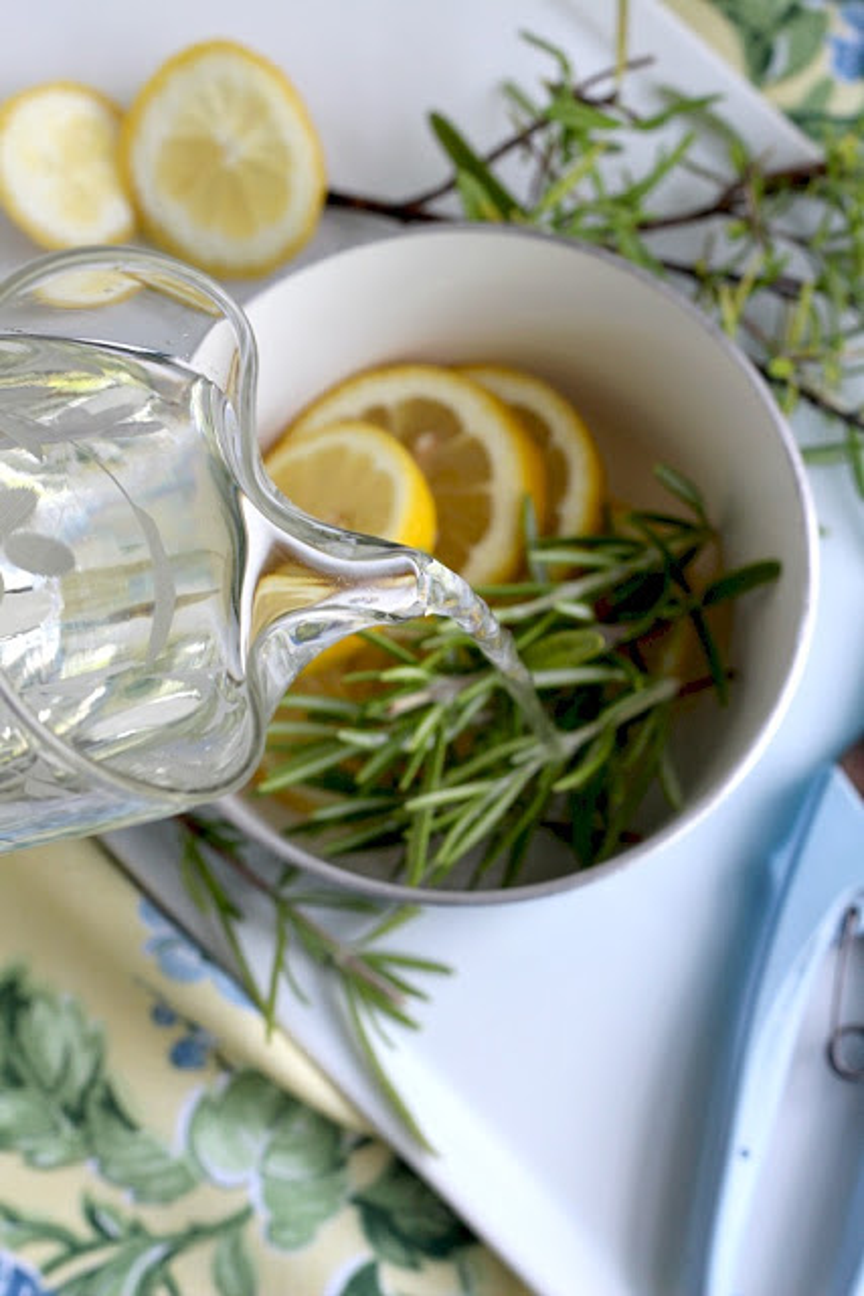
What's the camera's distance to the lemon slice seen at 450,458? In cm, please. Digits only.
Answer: 53.6
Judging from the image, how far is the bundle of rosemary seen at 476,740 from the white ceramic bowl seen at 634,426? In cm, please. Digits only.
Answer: 9.5
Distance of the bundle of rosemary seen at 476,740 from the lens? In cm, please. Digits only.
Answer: 51.8
